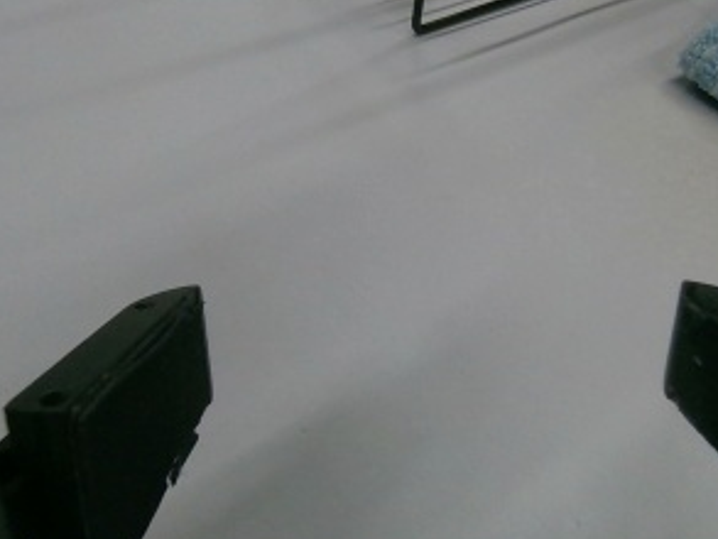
Prompt: Say whether the surface at (479, 317) sits closer to the lens than the surface at (116, 508) does.
A) Yes B) No
Response: B

Prompt: depth check: the surface at (408, 25) vs the surface at (265, 175), which is farther
A) the surface at (408, 25) B) the surface at (265, 175)
Response: A

Prompt: What is the true 3D distance from the surface at (689, 150) to the surface at (479, 317)?
A) 5.2 in B) 8.3 in C) 3.3 in
Response: A

Prompt: Could you estimate how far the surface at (481, 331) is from the camera?
A) 6.2 in B) 3.1 in
Response: A

Prompt: What's the camera depth reading for the surface at (123, 140)?
A) 7.8 in B) 15.5 in C) 3.9 in
Response: A

Prompt: How far into the scene is the surface at (689, 150), counting from the camera?
A) 4.8 in B) 1.5 in C) 8.5 in D) 2.7 in
Response: C

Prompt: Please compute the straight-line distance between the surface at (408, 25) and the surface at (123, 140).
A) 3.0 in B) 5.6 in
Response: B

Prompt: I'd like to know the distance between the surface at (481, 331) and the surface at (265, 175).
A) 35.1 in B) 7.8 in C) 3.7 in D) 16.5 in
Response: C

